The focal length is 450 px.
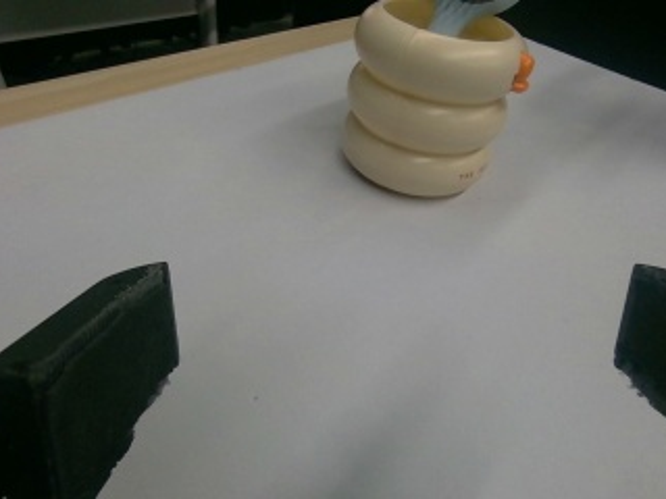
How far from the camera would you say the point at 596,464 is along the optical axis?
177 mm

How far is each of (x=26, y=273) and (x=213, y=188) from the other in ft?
0.346

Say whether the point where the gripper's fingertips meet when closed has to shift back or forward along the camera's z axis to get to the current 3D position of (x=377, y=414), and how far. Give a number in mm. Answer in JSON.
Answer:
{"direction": "forward", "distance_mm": 70}

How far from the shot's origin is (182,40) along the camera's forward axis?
2049 millimetres

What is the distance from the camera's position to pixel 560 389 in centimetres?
20.1

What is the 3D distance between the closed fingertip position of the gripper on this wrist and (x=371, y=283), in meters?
0.123

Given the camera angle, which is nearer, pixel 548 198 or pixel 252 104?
pixel 548 198

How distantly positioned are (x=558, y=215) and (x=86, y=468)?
314 millimetres

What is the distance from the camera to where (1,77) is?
135.1cm

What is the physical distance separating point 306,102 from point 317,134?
4.9 cm

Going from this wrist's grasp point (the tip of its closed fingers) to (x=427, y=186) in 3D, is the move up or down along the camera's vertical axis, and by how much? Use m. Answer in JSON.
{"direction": "up", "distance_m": 0.047}

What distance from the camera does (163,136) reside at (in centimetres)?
31.3

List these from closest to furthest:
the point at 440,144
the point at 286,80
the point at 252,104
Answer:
the point at 440,144 < the point at 252,104 < the point at 286,80

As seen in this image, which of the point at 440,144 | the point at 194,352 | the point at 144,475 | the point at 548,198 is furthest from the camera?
the point at 548,198

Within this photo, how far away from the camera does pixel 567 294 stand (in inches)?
9.78

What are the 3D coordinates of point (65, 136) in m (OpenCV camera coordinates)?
(-0.172, -0.073, 0.298)

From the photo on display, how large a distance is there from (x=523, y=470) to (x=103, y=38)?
7.225 ft

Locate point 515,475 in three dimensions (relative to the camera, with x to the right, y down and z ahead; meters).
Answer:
(0.071, 0.088, 0.171)

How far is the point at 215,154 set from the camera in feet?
1.002

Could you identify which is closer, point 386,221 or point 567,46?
point 386,221

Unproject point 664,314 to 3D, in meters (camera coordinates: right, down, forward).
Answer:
(0.059, 0.012, 0.077)

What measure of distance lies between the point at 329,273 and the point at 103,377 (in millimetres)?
176

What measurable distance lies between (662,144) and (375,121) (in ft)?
1.099

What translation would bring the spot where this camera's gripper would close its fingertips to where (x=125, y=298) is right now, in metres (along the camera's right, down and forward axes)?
(-0.047, 0.000, -0.041)

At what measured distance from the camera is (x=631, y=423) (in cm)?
19.4

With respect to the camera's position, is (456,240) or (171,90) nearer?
(456,240)

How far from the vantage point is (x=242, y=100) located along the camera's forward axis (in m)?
0.365
